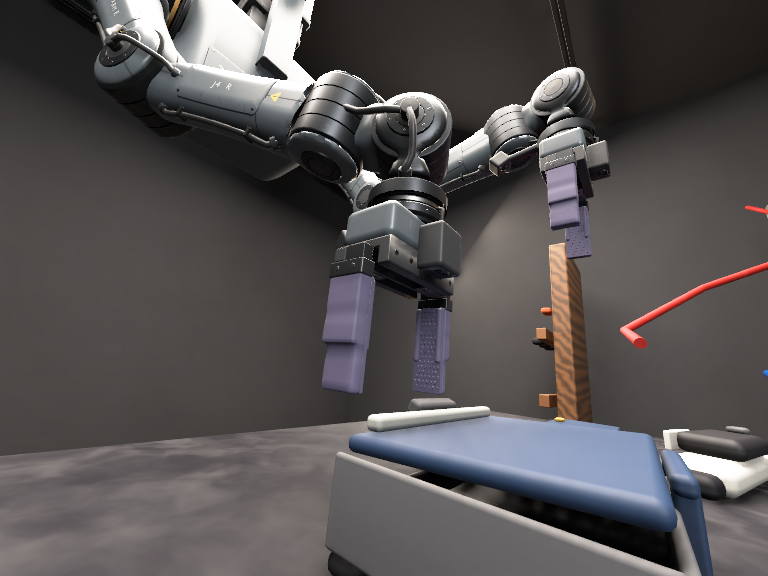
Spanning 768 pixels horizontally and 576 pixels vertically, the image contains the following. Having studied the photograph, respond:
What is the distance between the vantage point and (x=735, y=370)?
1.33 meters

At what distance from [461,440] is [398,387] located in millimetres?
2368

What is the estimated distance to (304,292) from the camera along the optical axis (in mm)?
2424

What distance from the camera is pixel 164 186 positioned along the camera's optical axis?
1741 millimetres

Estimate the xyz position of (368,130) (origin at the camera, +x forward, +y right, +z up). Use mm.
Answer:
(263, -14, 137)

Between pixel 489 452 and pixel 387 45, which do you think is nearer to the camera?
pixel 489 452

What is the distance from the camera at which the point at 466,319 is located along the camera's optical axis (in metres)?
2.18

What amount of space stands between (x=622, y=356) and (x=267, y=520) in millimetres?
1945

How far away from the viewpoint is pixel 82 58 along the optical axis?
151.8 centimetres

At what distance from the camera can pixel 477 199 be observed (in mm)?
2391

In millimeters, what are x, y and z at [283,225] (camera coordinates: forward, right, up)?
(2333, -776, 483)

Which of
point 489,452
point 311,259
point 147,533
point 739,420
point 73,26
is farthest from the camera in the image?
point 311,259

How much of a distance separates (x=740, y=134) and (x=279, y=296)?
2801mm

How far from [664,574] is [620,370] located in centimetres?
193.8

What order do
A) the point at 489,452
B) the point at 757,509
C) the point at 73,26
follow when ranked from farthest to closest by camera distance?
the point at 73,26 → the point at 757,509 → the point at 489,452

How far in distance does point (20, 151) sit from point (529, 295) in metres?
2.70

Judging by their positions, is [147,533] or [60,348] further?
[60,348]

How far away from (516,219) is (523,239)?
6.65 inches

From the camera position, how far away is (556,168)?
359 millimetres

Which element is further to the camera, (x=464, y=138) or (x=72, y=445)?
(x=464, y=138)

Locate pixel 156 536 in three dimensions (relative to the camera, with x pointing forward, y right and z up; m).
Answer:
(0.144, -0.109, -0.119)

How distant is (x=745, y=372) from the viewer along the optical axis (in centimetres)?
131.0

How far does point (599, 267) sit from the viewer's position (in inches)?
68.96
